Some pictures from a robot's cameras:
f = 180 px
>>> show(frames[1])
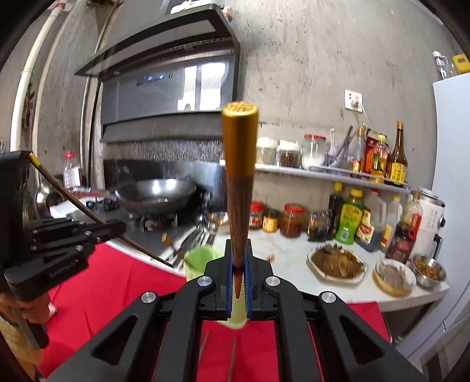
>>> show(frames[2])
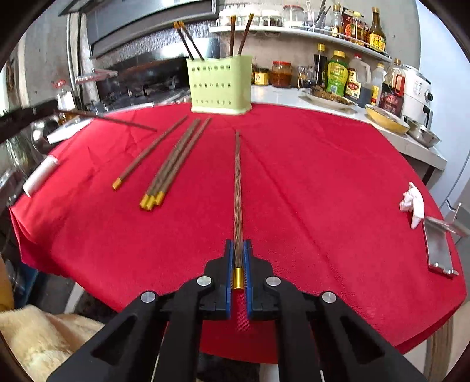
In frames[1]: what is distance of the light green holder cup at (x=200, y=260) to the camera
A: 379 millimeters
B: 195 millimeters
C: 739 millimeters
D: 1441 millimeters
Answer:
A
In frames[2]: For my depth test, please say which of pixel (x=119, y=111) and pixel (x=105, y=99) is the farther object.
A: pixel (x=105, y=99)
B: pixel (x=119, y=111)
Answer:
A
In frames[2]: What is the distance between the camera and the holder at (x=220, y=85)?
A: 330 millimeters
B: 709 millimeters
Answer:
A
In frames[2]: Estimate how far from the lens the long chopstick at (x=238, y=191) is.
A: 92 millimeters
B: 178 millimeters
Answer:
B
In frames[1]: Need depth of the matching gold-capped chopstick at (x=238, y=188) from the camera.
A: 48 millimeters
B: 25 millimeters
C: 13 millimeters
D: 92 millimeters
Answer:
A
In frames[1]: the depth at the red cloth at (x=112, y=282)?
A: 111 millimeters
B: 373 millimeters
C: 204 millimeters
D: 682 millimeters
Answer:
B
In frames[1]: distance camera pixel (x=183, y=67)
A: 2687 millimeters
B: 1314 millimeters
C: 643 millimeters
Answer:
C
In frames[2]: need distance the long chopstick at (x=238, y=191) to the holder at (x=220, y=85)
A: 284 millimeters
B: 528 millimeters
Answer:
A
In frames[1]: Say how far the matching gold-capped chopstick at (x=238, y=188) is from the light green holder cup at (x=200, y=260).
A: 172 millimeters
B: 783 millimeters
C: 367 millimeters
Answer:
C
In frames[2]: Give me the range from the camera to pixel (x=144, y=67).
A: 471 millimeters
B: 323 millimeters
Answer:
A
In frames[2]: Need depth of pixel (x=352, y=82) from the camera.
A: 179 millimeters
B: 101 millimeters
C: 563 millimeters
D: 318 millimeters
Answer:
C
